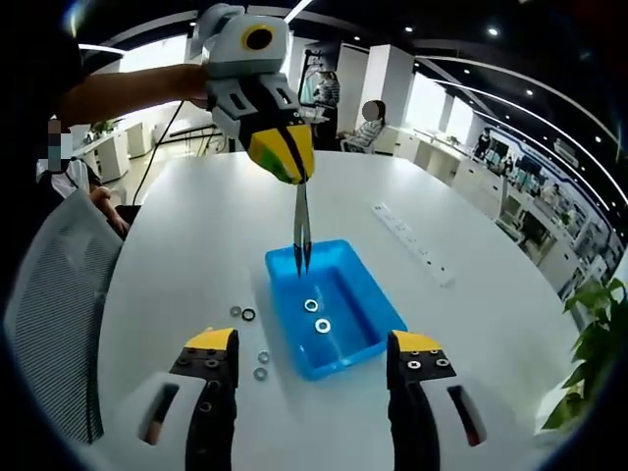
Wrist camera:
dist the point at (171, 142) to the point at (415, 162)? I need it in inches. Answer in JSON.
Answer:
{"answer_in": 182.2}
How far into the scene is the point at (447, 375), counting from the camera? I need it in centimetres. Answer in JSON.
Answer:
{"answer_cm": 8.1}
